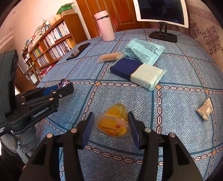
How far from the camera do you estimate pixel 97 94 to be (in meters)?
0.171

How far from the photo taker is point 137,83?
0.156 metres

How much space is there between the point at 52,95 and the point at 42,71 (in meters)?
1.702

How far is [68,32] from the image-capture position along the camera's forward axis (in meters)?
0.773

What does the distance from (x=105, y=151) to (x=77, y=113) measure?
9.1 centimetres

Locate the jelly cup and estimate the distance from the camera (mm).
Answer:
(115, 122), 97 mm

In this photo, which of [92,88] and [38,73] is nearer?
[92,88]

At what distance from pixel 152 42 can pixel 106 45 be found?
19.6 cm

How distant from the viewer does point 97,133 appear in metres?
0.119

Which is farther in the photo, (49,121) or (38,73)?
(38,73)

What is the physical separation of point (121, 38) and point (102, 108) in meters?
0.368

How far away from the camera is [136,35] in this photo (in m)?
0.346

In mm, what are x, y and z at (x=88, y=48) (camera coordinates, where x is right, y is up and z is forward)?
(-112, 211, 375)

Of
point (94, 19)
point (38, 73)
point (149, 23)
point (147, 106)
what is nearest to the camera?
point (147, 106)

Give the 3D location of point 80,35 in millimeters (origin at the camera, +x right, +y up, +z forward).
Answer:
(-371, 690, 835)

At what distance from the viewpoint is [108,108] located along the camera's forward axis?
14.4cm

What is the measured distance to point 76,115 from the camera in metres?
0.152

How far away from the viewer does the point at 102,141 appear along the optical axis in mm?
109
